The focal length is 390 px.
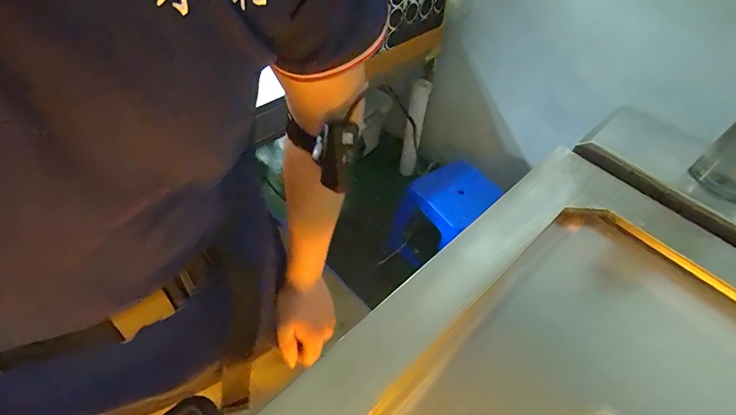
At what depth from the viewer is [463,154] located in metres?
1.73

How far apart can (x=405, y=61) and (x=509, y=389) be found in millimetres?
1226

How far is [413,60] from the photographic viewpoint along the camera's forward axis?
1432mm

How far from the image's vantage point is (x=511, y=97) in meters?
1.44

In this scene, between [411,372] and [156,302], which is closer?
[156,302]

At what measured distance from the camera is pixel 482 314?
1.926 ft

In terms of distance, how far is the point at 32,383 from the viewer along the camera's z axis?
1.062 ft

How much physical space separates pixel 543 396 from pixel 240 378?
39.1cm

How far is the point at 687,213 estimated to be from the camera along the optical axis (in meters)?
0.54

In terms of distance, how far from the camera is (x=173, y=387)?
38.2 centimetres

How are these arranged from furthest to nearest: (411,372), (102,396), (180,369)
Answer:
(411,372), (180,369), (102,396)

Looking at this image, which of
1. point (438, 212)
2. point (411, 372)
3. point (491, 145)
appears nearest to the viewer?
point (411, 372)

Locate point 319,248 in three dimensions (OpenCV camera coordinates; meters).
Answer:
(-0.061, 0.053, 0.492)

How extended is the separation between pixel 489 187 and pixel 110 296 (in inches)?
44.29

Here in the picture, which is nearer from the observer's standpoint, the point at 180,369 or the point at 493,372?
the point at 180,369

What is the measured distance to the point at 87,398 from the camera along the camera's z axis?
340 mm

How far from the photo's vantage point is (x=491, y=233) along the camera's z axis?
522 mm

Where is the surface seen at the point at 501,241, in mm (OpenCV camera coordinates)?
(179, 45, 514)

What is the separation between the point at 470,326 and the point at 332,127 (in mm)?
380

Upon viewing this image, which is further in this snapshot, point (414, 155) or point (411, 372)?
point (414, 155)

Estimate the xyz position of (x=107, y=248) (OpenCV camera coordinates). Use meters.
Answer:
(-0.156, 0.024, 0.232)

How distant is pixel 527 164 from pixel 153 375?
1.38 m

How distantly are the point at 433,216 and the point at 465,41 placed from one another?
0.73m
